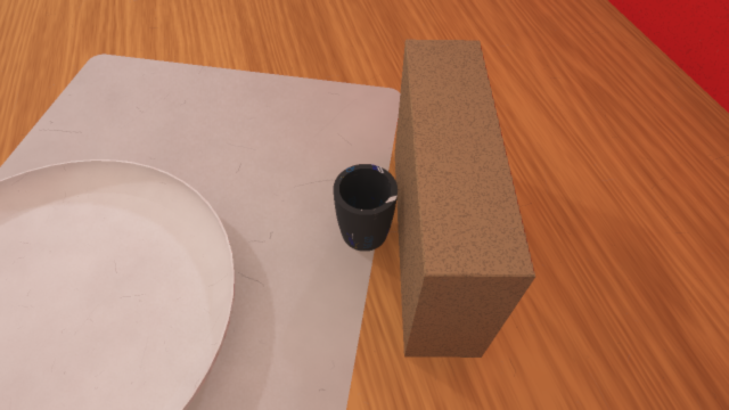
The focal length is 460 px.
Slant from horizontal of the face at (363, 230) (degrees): 87
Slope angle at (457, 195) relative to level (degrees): 0
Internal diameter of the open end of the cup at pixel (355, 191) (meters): 0.037
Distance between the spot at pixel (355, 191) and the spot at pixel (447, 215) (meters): 0.130
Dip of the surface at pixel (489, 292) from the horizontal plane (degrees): 90
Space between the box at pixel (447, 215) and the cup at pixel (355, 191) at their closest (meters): 0.004
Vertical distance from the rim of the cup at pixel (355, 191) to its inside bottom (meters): 0.053
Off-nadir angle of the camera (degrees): 36
